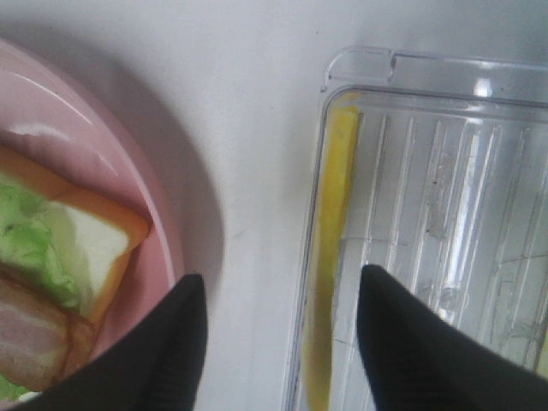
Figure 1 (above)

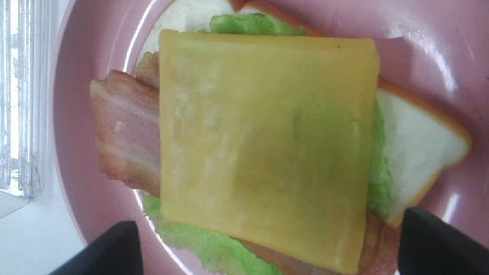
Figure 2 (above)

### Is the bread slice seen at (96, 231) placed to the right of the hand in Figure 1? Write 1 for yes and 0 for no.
0

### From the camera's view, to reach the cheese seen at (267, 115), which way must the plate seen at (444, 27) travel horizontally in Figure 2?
left

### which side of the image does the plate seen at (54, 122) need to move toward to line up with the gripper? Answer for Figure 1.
right

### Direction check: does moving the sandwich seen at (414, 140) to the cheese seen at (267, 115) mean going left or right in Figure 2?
left

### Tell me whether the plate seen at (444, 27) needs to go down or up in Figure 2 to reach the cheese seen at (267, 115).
down

